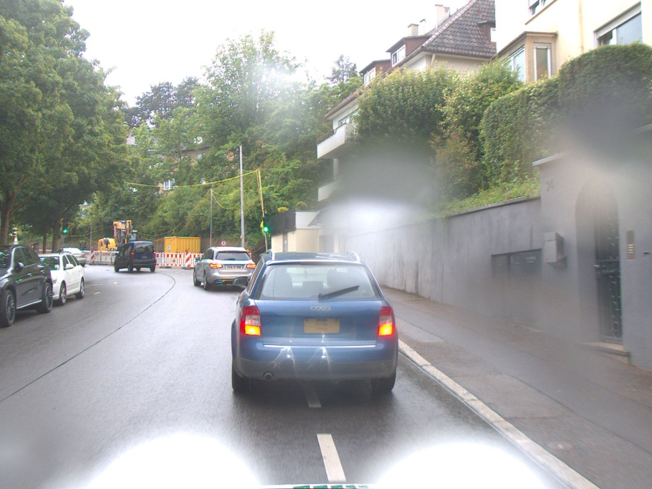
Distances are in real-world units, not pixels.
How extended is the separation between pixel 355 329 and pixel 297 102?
47.0 meters

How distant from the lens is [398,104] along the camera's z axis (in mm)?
21154

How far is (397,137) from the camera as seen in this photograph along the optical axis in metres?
21.6

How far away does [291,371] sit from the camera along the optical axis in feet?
19.5

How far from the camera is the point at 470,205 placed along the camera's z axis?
14.9 meters

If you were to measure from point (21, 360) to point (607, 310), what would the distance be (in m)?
8.10

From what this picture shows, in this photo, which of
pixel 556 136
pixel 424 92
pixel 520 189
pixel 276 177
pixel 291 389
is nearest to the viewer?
pixel 291 389

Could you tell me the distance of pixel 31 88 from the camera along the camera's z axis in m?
14.6

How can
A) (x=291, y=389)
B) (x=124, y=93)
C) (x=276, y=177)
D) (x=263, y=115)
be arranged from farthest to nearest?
(x=263, y=115)
(x=276, y=177)
(x=124, y=93)
(x=291, y=389)

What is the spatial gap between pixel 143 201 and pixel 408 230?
182 ft

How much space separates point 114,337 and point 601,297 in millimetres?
7557

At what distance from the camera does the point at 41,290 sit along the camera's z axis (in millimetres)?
15382

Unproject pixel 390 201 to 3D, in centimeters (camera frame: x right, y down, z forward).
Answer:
(239, -151, 2444)

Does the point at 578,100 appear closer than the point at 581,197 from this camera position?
No

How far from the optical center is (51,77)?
16177 millimetres

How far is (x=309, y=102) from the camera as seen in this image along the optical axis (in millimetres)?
51808

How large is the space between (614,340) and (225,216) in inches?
1755

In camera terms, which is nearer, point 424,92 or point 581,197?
point 581,197

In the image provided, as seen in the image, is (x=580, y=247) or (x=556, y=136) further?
(x=556, y=136)

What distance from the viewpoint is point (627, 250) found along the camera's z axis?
27.0 ft

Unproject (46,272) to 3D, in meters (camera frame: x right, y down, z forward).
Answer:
(-6.87, 0.66, 15.99)

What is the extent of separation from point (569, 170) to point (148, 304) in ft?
36.4

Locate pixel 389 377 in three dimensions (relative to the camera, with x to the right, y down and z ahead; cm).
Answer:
(58, 116, 606)
